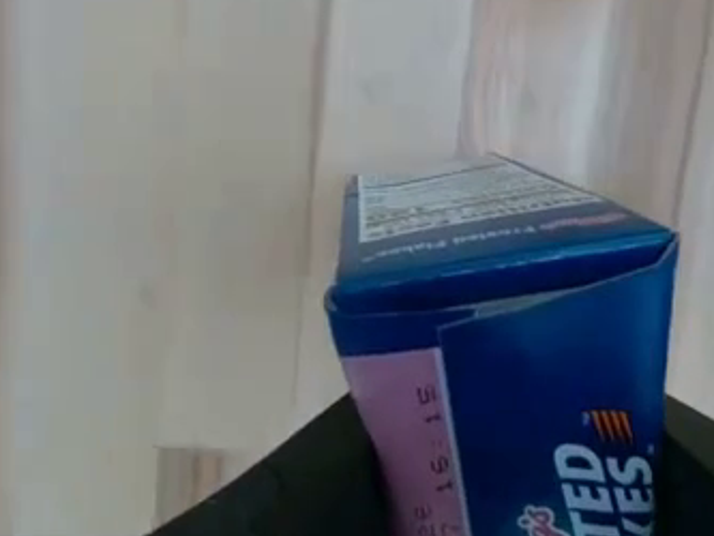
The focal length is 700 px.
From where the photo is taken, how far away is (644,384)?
0.242 feet

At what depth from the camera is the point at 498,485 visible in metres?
0.077

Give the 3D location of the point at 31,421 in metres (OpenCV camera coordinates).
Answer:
(-0.106, 0.051, 0.240)

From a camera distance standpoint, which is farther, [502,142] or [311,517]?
[502,142]

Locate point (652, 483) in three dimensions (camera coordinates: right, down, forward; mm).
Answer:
(36, 26, 80)

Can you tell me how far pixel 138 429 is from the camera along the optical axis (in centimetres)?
23.9

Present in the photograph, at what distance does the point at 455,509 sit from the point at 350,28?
174 millimetres

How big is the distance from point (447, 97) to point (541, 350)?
6.36 inches

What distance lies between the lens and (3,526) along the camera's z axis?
246 mm

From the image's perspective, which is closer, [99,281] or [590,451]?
[590,451]

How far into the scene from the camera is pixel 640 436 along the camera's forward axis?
0.245 feet

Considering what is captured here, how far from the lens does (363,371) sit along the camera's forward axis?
0.078m

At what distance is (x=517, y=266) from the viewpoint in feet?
0.237

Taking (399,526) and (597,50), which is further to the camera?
(597,50)

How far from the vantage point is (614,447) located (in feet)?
0.245

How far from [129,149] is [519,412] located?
0.183 metres

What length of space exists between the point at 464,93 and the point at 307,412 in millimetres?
118

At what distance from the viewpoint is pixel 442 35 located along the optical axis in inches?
8.60

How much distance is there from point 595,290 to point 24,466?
227 mm

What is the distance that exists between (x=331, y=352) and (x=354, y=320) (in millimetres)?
159

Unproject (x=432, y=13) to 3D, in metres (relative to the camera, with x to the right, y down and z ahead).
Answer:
(0.024, -0.080, 0.218)
